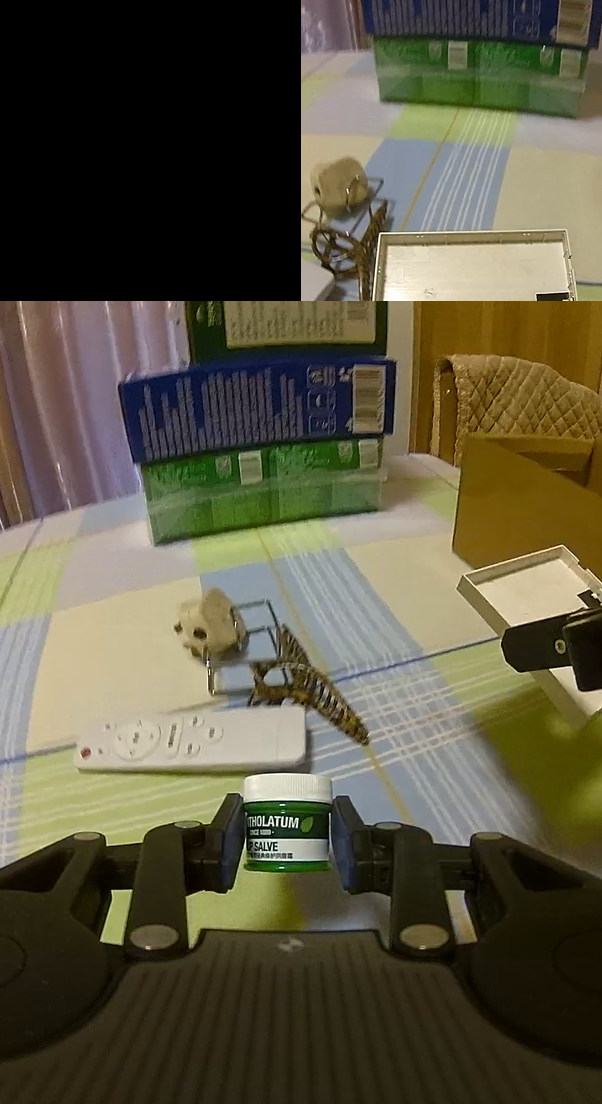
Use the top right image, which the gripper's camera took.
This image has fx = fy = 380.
Question: Order the spot at pixel (528, 8) and the spot at pixel (537, 261) by distance to the camera: which is closest?
Answer: the spot at pixel (537, 261)

Question: How far is the spot at pixel (390, 277) from where the picture was taken?
Answer: 14.4 cm

Question: How far does the camera sit from the spot at pixel (409, 19)?
Answer: 43.5 cm

Question: Which of the two, the spot at pixel (493, 169) or the spot at pixel (305, 296), is further from the camera?
Answer: the spot at pixel (493, 169)

Question: Guess how far the spot at pixel (428, 133) is from the lens.
Answer: 44.7 cm

Question: Give the 3D distance separating the spot at pixel (537, 261) and the spot at pixel (305, 296).
Answer: 18.1 cm

